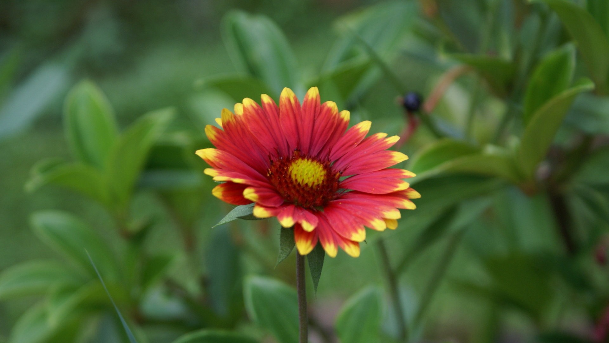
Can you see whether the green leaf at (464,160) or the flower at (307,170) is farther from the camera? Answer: the green leaf
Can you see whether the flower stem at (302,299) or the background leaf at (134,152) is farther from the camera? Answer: the background leaf
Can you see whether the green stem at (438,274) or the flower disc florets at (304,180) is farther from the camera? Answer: the green stem
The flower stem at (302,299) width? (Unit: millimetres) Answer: about 2 millimetres
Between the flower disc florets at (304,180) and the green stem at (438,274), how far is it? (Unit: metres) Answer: about 0.128 metres
